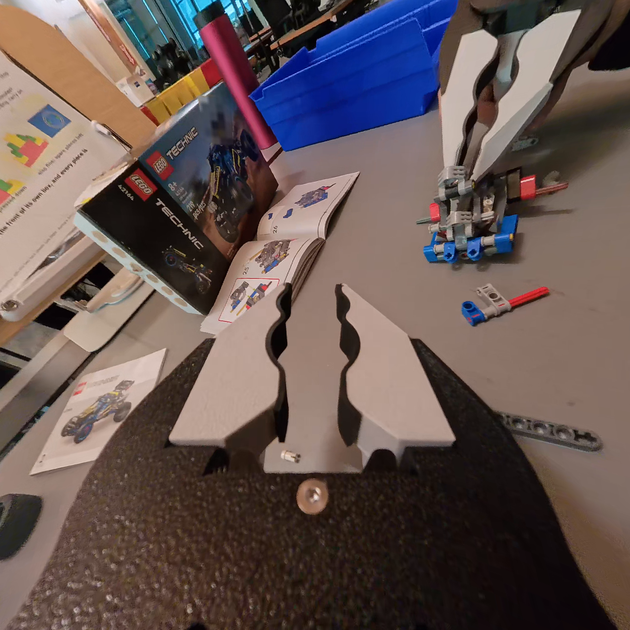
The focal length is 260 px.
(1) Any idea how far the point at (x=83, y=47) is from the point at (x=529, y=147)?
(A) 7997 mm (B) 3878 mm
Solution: A
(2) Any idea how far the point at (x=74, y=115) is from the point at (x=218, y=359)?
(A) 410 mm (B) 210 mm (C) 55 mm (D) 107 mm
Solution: A
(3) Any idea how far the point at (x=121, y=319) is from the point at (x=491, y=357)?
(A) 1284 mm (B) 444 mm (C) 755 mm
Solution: B
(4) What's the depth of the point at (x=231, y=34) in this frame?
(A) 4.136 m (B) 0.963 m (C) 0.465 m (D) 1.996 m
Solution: C
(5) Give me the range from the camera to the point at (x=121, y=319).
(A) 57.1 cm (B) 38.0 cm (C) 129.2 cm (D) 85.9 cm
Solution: B
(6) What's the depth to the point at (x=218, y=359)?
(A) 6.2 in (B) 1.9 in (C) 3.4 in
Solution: C
